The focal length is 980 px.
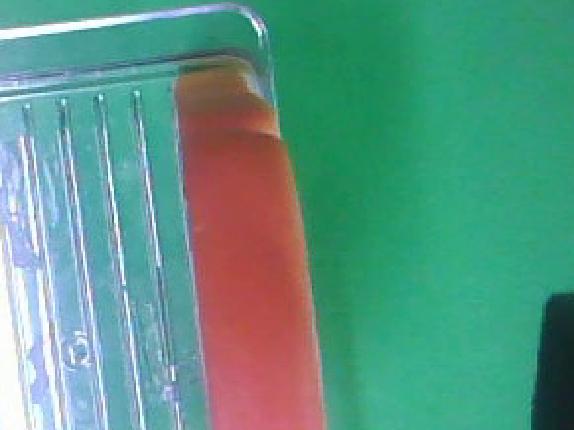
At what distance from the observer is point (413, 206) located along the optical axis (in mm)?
300

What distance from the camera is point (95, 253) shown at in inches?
11.65

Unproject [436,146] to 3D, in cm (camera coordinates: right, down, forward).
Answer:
(4.4, -2.0, 29.8)

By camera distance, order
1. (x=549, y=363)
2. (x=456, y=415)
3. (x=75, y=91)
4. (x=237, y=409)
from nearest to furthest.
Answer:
(x=549, y=363)
(x=237, y=409)
(x=75, y=91)
(x=456, y=415)

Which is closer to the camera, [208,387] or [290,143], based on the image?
[208,387]

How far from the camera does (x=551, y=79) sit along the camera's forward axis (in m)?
0.296

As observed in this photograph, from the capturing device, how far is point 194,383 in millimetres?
303

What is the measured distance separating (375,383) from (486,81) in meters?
0.096

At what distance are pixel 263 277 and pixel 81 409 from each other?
0.533 ft

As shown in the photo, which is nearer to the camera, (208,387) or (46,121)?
(208,387)

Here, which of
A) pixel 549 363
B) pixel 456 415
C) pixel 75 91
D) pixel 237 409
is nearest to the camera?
pixel 549 363

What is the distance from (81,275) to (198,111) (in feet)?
0.397

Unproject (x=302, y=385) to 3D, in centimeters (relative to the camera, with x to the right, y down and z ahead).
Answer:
(0.2, 2.7, 16.2)

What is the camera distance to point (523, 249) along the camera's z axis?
0.304 metres

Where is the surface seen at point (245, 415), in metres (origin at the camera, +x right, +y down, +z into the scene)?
(-0.007, 0.031, 0.159)

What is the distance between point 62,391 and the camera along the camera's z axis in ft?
0.990

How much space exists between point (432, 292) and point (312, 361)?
0.145 m

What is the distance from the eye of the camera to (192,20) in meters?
0.287

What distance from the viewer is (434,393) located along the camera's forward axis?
0.309 metres

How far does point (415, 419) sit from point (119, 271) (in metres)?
0.100

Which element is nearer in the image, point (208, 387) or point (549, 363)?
point (549, 363)

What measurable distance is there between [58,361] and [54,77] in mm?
86

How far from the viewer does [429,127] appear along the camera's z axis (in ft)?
0.973
